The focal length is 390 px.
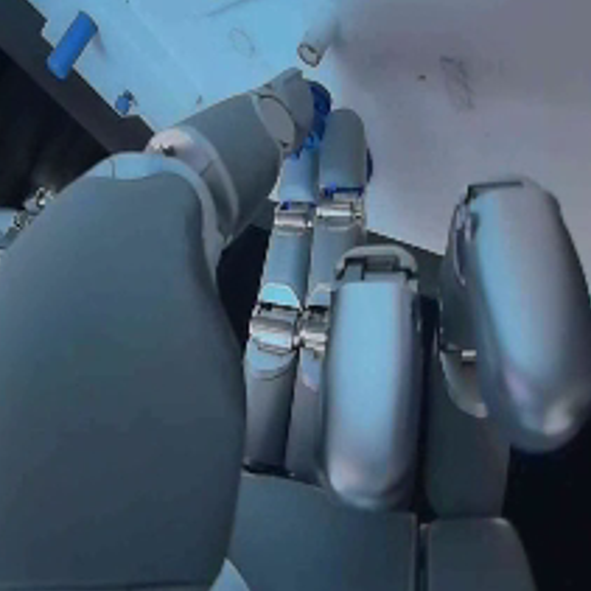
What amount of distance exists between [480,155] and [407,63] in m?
0.045

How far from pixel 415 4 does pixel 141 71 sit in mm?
214

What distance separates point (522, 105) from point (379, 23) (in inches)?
2.12

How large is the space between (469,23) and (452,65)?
0.018m

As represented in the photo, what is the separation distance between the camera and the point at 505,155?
0.137 metres

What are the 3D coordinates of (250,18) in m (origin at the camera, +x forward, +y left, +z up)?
(0.152, 0.017, 0.099)

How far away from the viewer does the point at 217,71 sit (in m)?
0.205

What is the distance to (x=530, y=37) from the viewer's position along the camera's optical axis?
0.092m

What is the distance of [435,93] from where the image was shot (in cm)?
13.4

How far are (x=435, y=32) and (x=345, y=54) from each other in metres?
0.042

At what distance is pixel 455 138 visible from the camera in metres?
0.148

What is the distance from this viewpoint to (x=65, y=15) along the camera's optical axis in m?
0.213

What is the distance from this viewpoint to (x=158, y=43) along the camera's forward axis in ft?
0.678

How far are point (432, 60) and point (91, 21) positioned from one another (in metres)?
0.208

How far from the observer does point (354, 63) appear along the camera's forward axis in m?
0.145

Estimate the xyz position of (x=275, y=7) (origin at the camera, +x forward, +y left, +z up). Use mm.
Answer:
(139, 5, 94)

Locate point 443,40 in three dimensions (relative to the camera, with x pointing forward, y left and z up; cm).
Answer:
(11.2, -5.2, 6.5)

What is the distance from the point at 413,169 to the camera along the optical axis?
7.30 inches
